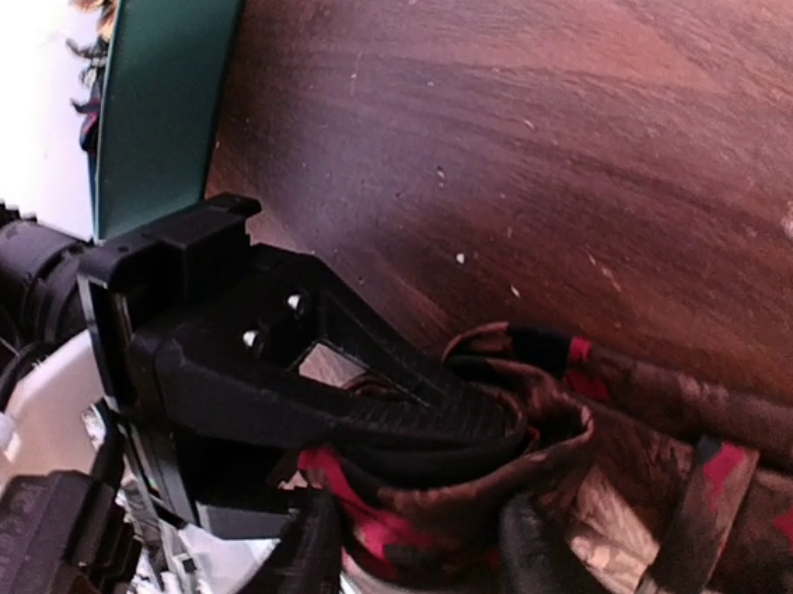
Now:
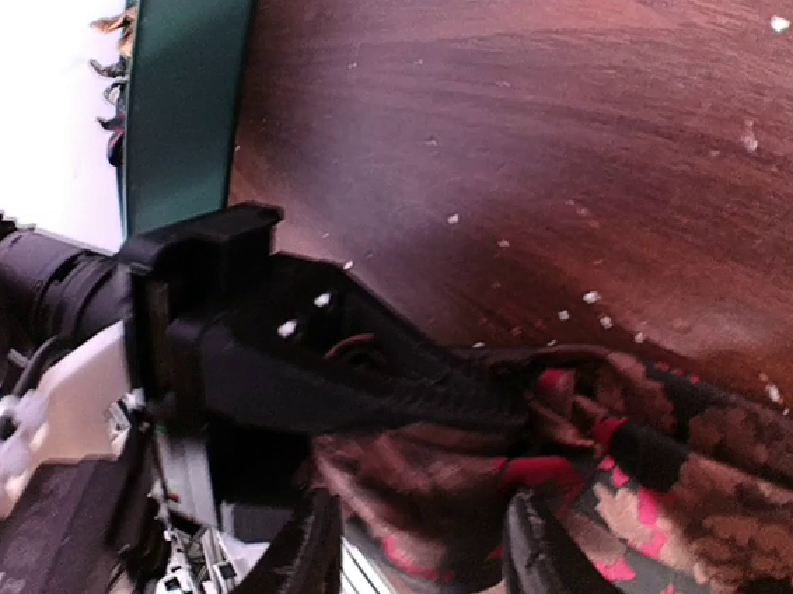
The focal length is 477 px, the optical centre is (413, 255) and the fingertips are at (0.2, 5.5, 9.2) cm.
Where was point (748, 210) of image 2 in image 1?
[779, 295]
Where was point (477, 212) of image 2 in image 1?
[486, 255]
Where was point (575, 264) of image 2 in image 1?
[592, 324]
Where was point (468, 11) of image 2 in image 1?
[492, 37]
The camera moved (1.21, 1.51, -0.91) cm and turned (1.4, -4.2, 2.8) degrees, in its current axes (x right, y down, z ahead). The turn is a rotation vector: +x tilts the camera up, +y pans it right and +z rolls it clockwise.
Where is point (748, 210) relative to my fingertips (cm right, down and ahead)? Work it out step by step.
Match in image 1: (779, 295)
Lens distortion: too large to triangulate
Depth by eye ≈ 8.0 cm
Right of the camera ≈ 6.8 cm
Down from the camera ≈ -0.9 cm
From the fingertips = (right, down, depth) − fingertips = (6.8, -0.9, 8.0) − (0.2, 5.5, 9.2) = (6.6, -6.4, -1.2) cm
Between the fingers? no
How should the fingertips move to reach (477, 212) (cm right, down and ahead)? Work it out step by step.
Match in image 1: (486, 255)
Lens distortion: small
Without the rotation = (486, 255) rotated by (-1.4, 4.2, -2.8) degrees = (522, 262)
Shift in y = 262 − 212 = 50 px
Pixels from centre = 262 − 255 = 7 px
Depth = (focal length × move down − pixels from centre × move ahead) / shift = (477 × 1.51 − 7 × (-0.91)) / 50 = (720.27 − (-6.37)) / 50 = 726.64 / 50 = 14.5 cm
Right of the camera = (x − centre x) × depth / focal length = (477 − 413) × 14.5 / 477 = 1.9 cm
Down from the camera = (y − centre y) × depth / focal length = (212 − 255) × 14.5 / 477 = -1.3 cm
From the fingertips = (right, down, depth) − fingertips = (1.9, -1.3, 14.5) − (0.2, 5.5, 9.2) = (1.7, -6.8, 5.3) cm
Between the fingers? no
